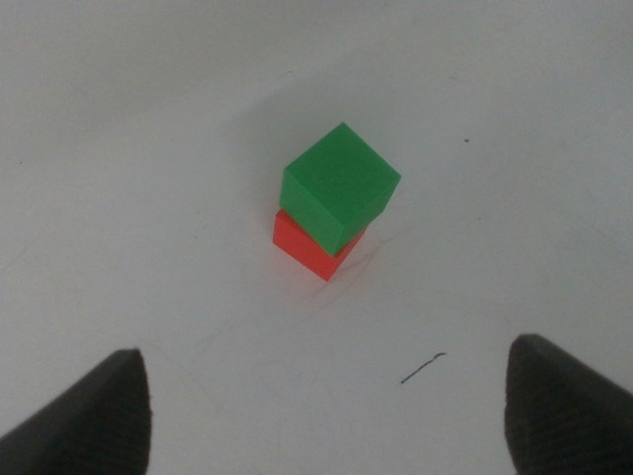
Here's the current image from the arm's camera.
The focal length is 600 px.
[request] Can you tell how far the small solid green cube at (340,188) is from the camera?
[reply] ~0.341 m
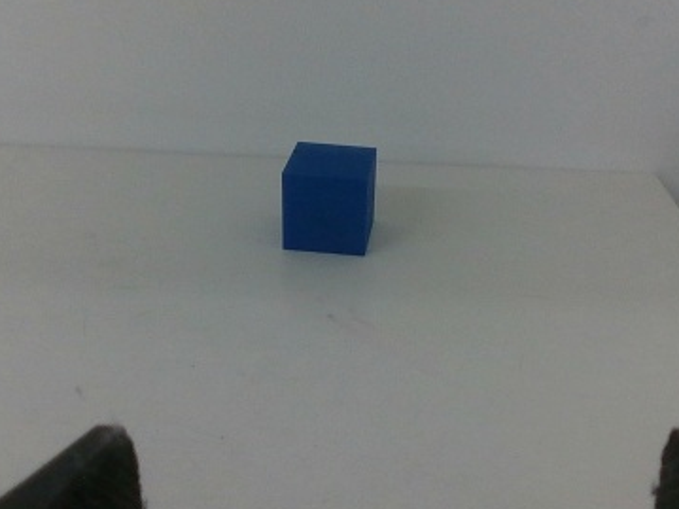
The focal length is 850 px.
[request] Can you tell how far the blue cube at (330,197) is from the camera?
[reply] ~0.490 m
